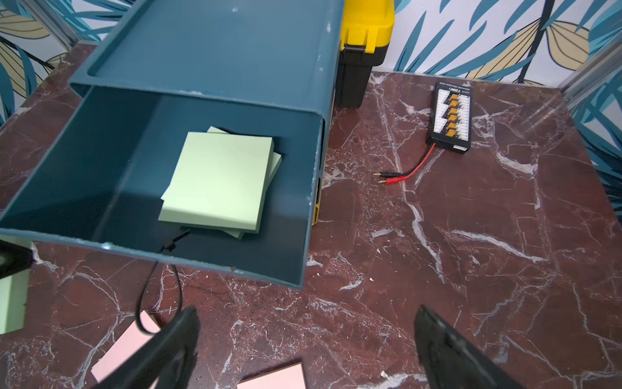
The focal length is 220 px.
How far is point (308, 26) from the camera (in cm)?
18.2
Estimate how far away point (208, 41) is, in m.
0.177
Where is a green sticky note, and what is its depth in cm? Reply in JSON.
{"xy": [214, 192], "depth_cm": 17.2}
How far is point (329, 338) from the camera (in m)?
0.282
